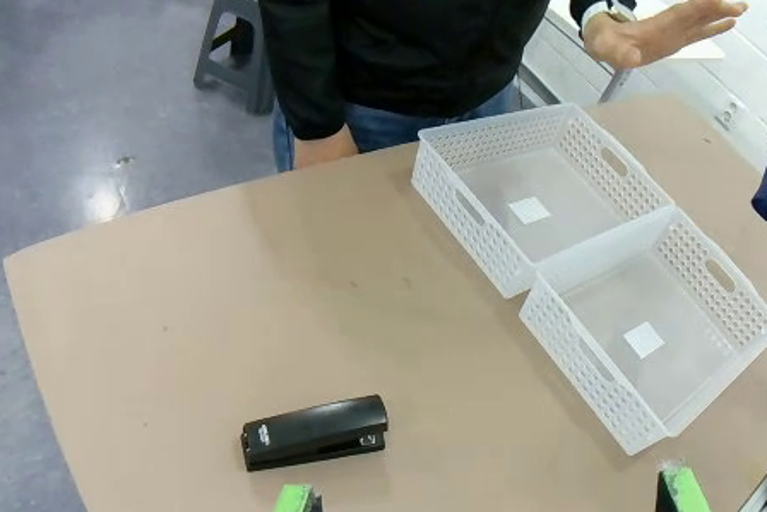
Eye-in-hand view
[request] How long do you think the stapler is?
[reply] The object referred to as the stapler is roughly 0.117 meters long.
